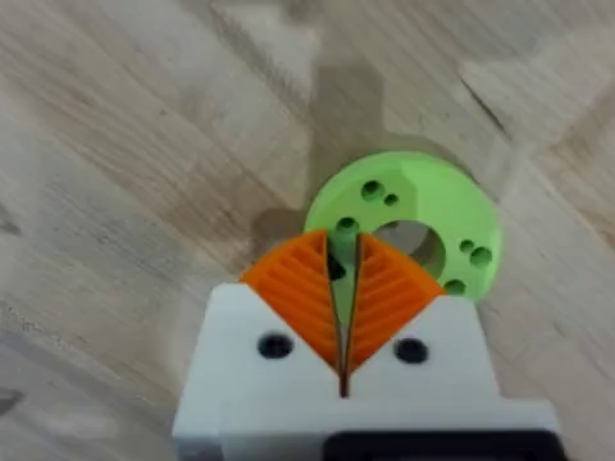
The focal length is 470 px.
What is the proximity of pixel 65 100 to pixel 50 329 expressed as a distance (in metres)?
0.119

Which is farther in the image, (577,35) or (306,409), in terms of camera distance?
(577,35)

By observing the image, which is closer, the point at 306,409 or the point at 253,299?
the point at 306,409

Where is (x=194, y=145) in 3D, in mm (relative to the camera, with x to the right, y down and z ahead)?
(-49, -37, 206)

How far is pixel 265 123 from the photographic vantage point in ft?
0.663

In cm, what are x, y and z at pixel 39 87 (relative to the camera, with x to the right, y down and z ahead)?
(-11.0, -5.9, 19.8)

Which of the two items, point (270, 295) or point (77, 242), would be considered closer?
point (270, 295)

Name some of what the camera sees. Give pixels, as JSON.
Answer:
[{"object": "small dark screw", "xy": [335, 264]}, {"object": "green ring disc", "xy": [431, 211]}]

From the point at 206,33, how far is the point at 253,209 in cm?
7.6

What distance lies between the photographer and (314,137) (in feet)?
0.669

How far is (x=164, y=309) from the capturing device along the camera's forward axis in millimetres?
241

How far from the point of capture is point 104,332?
9.74 inches

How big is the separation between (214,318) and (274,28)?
116mm

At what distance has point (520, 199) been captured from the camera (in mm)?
213

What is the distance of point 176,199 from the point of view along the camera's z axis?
0.711 ft

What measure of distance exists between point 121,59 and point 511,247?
193 mm

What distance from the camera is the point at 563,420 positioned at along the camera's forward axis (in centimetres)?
26.6

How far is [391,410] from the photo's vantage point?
10.8 cm
